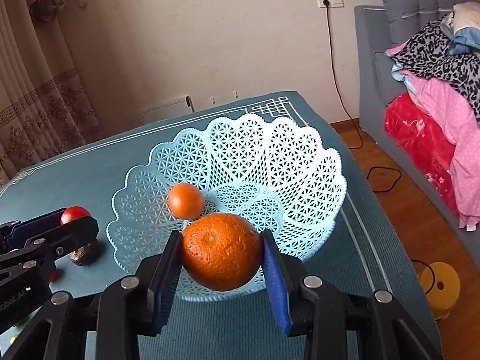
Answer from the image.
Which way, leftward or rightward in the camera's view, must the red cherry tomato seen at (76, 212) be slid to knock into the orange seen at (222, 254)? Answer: rightward
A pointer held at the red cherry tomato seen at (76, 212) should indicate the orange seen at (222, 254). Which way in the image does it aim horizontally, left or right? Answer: right
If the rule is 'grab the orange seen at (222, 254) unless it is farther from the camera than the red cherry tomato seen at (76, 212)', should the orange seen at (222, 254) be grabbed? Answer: yes
